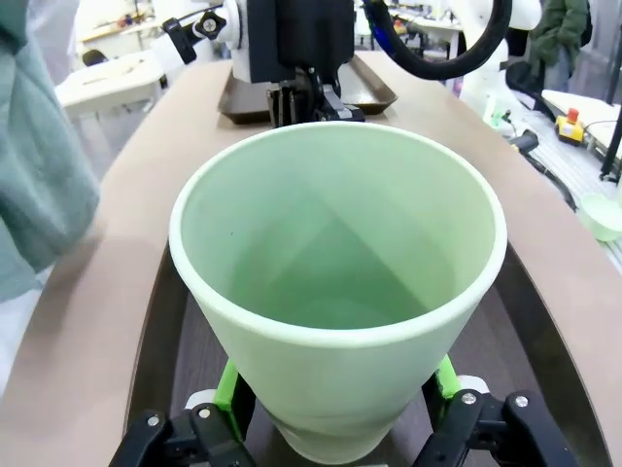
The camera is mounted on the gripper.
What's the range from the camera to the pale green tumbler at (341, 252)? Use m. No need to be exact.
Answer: about 0.14 meters
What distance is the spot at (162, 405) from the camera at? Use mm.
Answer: about 194 millimeters
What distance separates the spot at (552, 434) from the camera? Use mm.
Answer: about 74 millimeters
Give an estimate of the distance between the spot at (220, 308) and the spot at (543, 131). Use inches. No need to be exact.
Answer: about 45 inches
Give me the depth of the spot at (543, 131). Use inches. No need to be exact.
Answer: about 35 inches
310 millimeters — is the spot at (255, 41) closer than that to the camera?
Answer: yep
